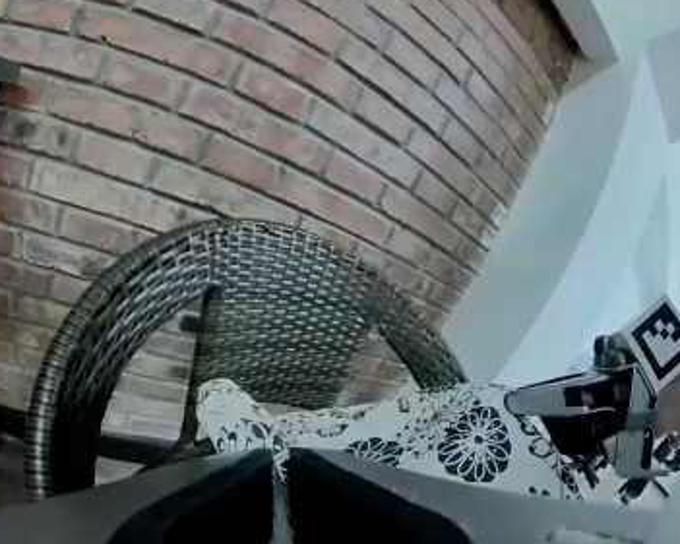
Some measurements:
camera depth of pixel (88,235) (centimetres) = 34.9
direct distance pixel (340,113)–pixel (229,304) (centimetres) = 35.0
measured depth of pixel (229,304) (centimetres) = 33.3
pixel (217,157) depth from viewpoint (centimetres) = 40.2
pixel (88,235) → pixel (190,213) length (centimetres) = 16.7
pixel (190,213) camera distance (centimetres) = 41.3
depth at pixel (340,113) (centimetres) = 45.6
